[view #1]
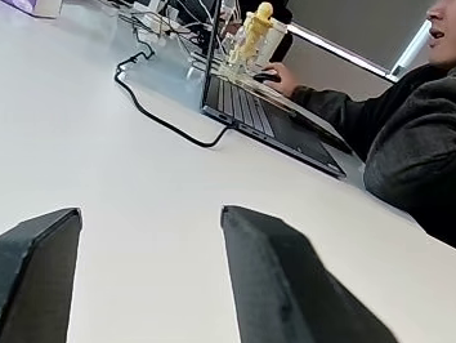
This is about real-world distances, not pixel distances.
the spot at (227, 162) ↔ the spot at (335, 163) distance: 32cm.
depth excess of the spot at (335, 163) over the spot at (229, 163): 26cm.
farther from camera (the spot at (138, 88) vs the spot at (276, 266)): The spot at (138, 88).
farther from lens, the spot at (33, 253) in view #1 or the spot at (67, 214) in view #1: The spot at (67, 214) in view #1.
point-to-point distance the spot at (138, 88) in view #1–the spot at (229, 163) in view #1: 19cm.
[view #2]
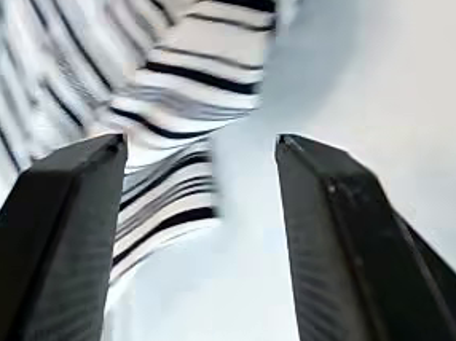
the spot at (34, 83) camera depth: 22cm.
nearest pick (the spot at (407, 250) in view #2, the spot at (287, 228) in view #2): The spot at (407, 250) in view #2.
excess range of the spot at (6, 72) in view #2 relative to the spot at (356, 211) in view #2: 16cm.
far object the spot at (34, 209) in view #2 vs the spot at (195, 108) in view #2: The spot at (195, 108) in view #2.
